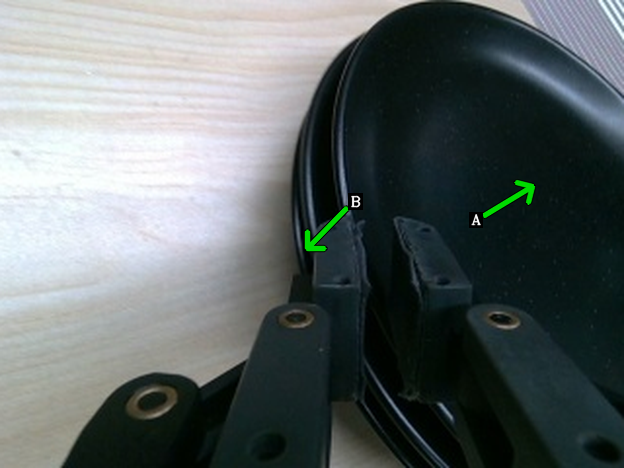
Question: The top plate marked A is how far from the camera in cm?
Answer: 19.8 cm

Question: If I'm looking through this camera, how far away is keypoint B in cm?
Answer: 12.3 cm

